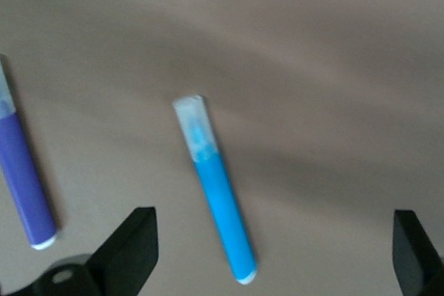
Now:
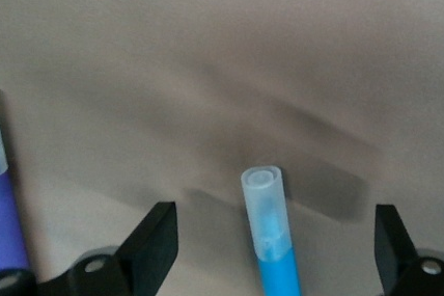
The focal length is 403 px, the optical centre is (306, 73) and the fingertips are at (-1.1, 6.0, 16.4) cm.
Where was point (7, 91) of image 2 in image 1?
[10, 56]
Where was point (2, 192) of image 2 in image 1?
[13, 127]
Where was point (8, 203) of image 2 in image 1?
[19, 135]
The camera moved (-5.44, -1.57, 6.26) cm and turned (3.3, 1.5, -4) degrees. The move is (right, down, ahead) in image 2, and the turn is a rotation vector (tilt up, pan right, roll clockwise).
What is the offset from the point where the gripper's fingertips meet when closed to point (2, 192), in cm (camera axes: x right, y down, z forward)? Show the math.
Match in image 1: (13, 127)
Lens distortion: small
Corrected for the turn = (13, 127) rotated by (-3.3, -1.5, 4) degrees = (-10, 131)
Shift in y = 131 - 192 = -61 px
Pixels from centre = 131 - 73 = 58 px
Depth = (focal length * move down - pixels from centre * move ahead) / shift = (403 * (-1.57) - 58 * 6.26) / (-61) = (-632.71 - 363.08) / (-61) = -995.79 / (-61) = 16.3 cm
Right of the camera: about -12.5 cm
Down from the camera: about 4.9 cm
From the fingertips = (right, down, depth) - fingertips = (-12.5, 4.9, 16.3) - (-1.1, 6.0, 16.4) = (-11.4, -1.1, -0.1) cm
Between the fingers? no
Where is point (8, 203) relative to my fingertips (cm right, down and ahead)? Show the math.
Match in image 1: (19, 135)
Lens distortion: small
Corrected for the turn = (19, 135) rotated by (-3.3, -1.5, 4) degrees = (-5, 139)
Shift in y = 139 - 203 = -64 px
Pixels from centre = 139 - 73 = 66 px
Depth = (focal length * move down - pixels from centre * move ahead) / shift = (403 * (-1.57) - 66 * 6.26) / (-64) = (-632.71 - 413.16) / (-64) = -1045.87 / (-64) = 16.3 cm
Right of the camera: about -12.2 cm
Down from the camera: about 5.3 cm
From the fingertips = (right, down, depth) - fingertips = (-12.2, 5.3, 16.3) - (-1.1, 6.0, 16.4) = (-11.1, -0.7, -0.1) cm
Between the fingers? no
